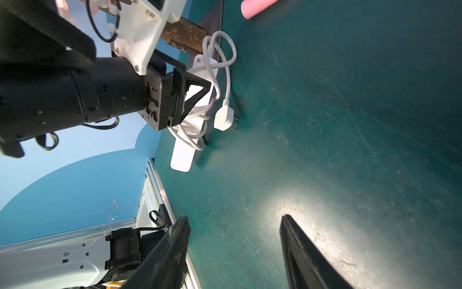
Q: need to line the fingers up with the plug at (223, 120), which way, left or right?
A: left
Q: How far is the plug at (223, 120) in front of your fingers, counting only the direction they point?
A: 0.178 metres
